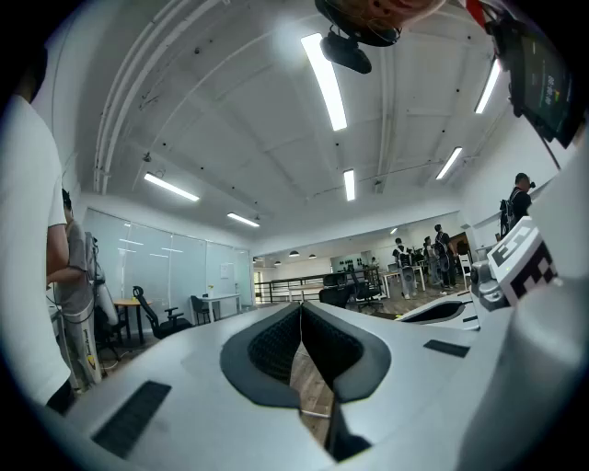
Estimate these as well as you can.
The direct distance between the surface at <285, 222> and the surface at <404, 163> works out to 4.3 m.
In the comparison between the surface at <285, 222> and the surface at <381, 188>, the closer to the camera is the surface at <381, 188>.
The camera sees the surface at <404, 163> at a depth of 2.9 m.
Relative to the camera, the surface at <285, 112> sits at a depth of 1.9 m.
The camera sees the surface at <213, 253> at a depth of 3.9 m.
